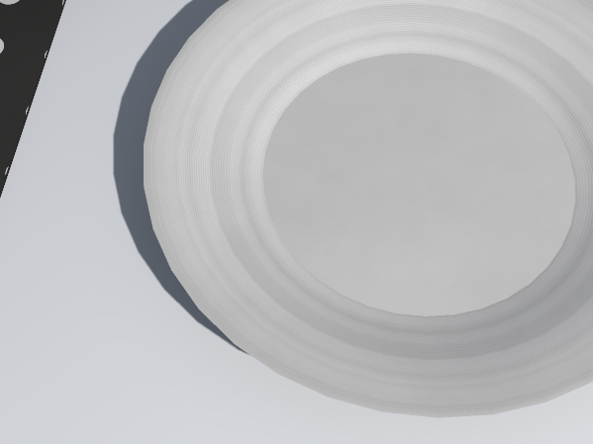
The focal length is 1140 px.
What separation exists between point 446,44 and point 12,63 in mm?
194

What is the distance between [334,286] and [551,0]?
0.167 meters

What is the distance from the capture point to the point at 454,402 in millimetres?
407

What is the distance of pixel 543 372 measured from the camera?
417 mm

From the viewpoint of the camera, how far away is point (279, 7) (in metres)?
0.503

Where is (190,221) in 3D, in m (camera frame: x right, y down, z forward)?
(-0.042, 0.000, 0.447)

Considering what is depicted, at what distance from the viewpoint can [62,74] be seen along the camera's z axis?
1.651ft

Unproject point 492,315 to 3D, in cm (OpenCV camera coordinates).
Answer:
(7.5, 3.6, 44.2)

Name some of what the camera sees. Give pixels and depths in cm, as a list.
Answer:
- plate [413, 180]: 47.4 cm

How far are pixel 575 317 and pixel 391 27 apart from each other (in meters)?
0.158

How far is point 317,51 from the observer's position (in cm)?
50.3

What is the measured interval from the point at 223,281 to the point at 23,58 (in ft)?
0.496

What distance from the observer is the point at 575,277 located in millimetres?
448

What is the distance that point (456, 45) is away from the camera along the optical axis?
50.8 cm

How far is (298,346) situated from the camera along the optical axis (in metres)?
0.421
